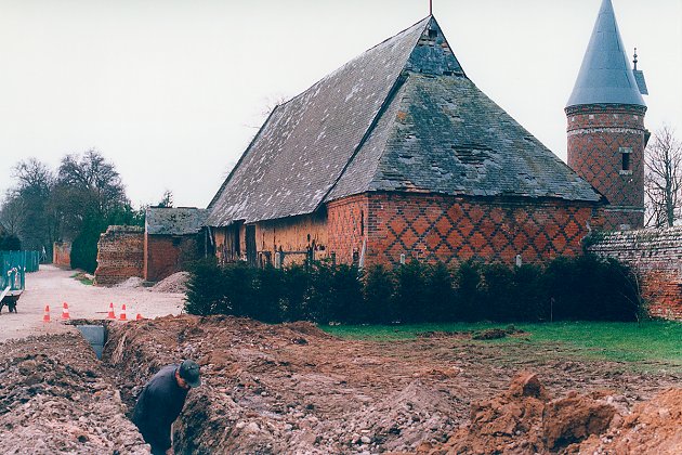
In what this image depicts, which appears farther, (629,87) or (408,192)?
(629,87)

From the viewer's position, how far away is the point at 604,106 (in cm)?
3375

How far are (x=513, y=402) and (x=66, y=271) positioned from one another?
5965 cm

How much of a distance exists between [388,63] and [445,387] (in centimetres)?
1916

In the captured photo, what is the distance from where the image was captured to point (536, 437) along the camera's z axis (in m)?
7.51

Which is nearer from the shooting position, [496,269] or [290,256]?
[496,269]

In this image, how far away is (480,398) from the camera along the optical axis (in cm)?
976

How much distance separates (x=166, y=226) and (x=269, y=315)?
22.0 metres

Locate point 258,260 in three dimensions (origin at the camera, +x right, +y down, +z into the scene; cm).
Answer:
(-319, 127, 3031)

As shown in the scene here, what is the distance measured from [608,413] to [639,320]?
13.3m

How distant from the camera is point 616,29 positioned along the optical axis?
1362 inches

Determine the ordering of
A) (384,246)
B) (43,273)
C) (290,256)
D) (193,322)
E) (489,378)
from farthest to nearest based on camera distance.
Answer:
(43,273), (290,256), (384,246), (193,322), (489,378)

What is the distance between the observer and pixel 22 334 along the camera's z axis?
1644cm

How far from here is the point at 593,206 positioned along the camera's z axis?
23.2m

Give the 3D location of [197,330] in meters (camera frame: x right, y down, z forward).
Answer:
(-3.01, 2.17, 16.48)

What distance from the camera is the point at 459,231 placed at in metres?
21.8

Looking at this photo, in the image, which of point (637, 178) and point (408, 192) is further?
point (637, 178)

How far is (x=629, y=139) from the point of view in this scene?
3416 cm

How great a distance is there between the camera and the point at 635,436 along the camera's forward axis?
6.65 meters

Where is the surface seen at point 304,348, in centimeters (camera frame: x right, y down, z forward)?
(-69, 230, 1501)

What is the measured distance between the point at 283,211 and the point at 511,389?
18319 millimetres

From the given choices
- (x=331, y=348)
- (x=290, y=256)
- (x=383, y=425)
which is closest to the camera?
(x=383, y=425)

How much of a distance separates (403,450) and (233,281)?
11.7 meters
